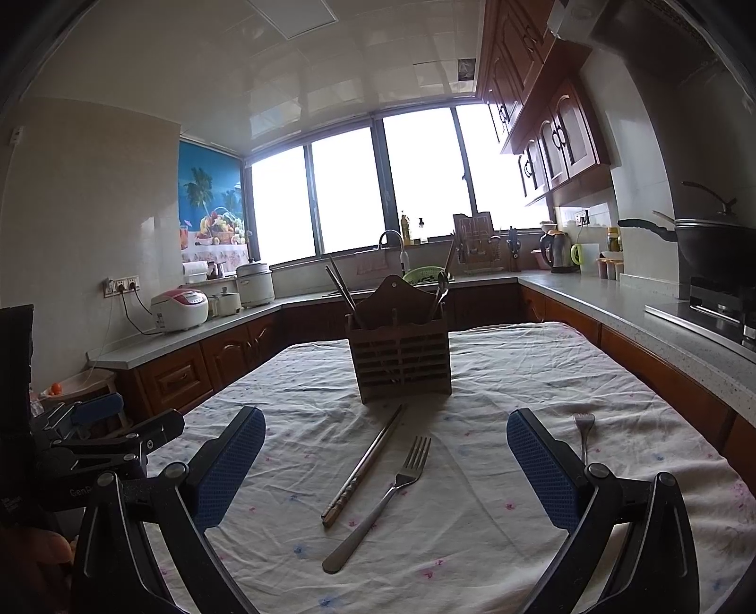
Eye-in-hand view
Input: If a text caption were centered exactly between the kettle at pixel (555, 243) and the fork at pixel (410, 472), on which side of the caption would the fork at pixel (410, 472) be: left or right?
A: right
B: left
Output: B: left
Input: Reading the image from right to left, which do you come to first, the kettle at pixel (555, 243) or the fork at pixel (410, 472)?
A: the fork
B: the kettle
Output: B: the kettle
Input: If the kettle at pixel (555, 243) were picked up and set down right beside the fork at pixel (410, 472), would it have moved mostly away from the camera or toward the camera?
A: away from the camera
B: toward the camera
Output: B: toward the camera
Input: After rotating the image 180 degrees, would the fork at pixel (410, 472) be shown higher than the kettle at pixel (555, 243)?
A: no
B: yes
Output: B: yes
